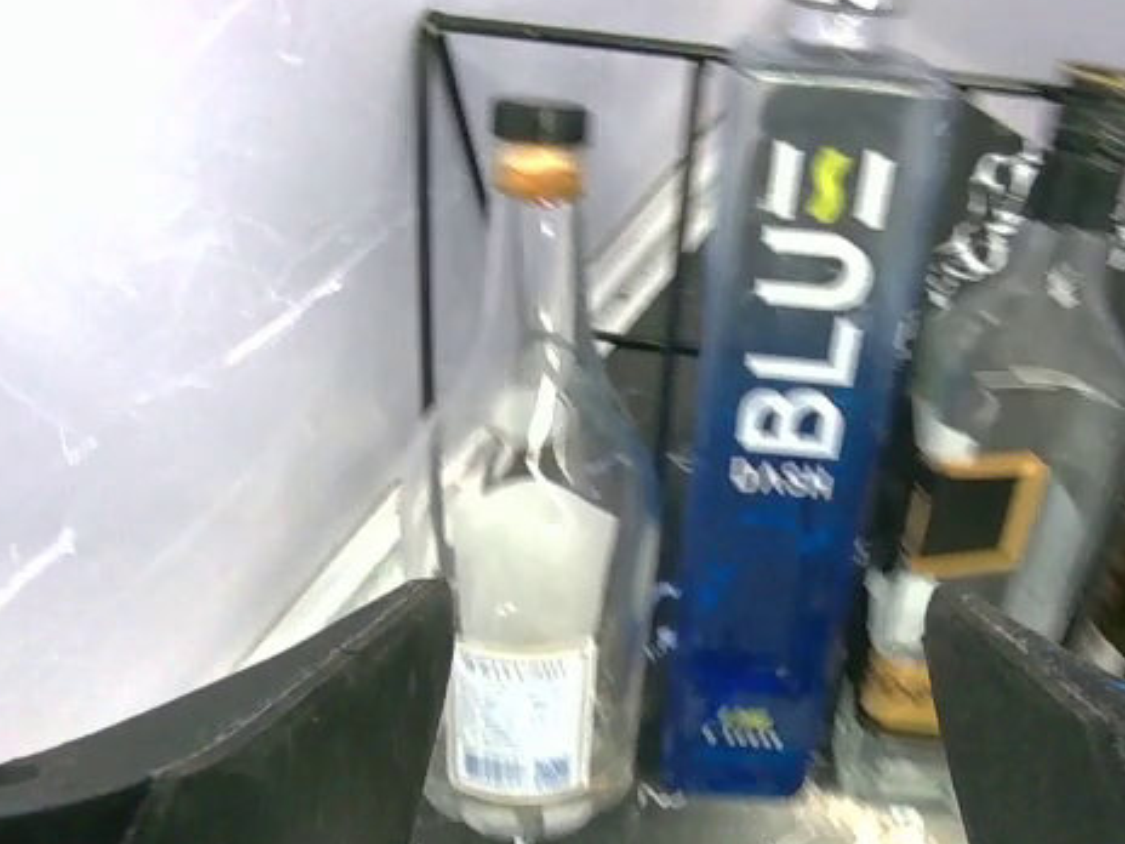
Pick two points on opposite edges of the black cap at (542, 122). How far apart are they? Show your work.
Physical size ≈ 2.7 cm
Edges: (492, 118), (588, 126)
Size in pixels = sqrt((588 - 492)^2 + (126 - 118)^2) = 96 px
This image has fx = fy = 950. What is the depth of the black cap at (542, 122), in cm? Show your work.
Distance from the camera = focal length * physical size / size in pixels = 950 * 2.7 / 96 = 26.7 cm
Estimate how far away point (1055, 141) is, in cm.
28.8
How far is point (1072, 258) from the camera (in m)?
0.29
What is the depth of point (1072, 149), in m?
0.28
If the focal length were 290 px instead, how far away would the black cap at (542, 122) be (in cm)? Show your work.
Distance from the camera = focal length * physical size / size in pixels = 290 * 2.7 / 96 = 8.2 cm
